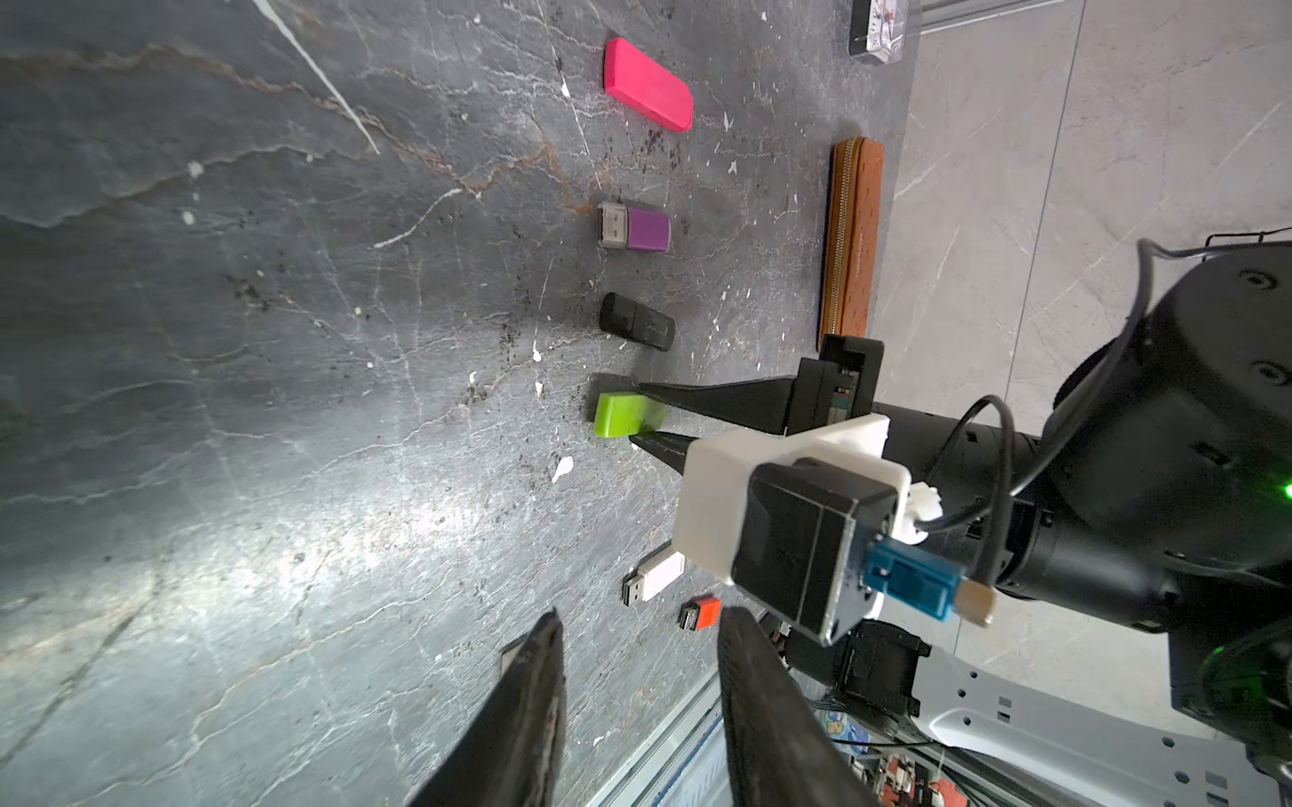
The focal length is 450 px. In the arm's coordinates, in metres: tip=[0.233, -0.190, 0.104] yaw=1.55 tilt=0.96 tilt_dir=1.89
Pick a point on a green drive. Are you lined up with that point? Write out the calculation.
Green drive: at (619, 414)
Going straight down, the gripper lands at: (421, 515)
Offset right in the image ≈ 0.089 m
Offset up in the image ≈ 0.015 m
Image right, in the arm's axes = (cos(yaw), sin(yaw)) = (cos(1.55), sin(1.55)) = (0.021, 1.000)
Image up, in the arm's axes = (-sin(yaw), cos(yaw)) = (-1.000, 0.021)
Move = offset right × image right + offset up × image up = 0.089 × (0.021, 1.000) + 0.015 × (-1.000, 0.021) = (-0.013, 0.089) m
Target = tip + move = (0.233, -0.190) + (-0.013, 0.089) = (0.220, -0.101) m
Length of the move = √((-0.013)² + 0.089²) = 0.090 m
Lined up (within 0.02 m)? 0.090 ≥ 0.02, so no
